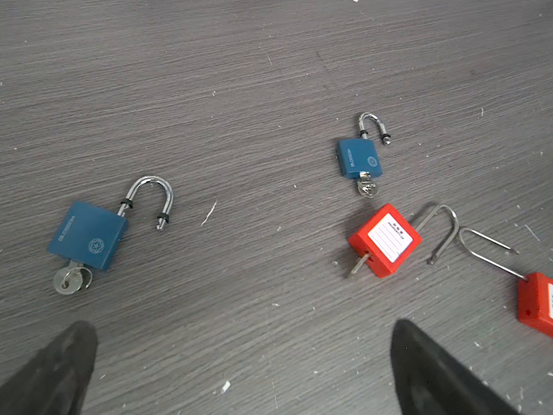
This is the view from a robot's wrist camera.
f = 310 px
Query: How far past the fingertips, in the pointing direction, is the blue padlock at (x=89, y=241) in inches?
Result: 5 in
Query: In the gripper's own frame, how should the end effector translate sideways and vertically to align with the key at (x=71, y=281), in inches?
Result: Left by 5 in, down by 3 in
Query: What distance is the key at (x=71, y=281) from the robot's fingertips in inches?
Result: 7 in
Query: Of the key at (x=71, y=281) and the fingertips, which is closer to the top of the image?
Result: The key at (x=71, y=281)
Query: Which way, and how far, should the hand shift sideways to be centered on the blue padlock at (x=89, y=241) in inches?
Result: Left by 4 in
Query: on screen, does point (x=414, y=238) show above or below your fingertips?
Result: Above
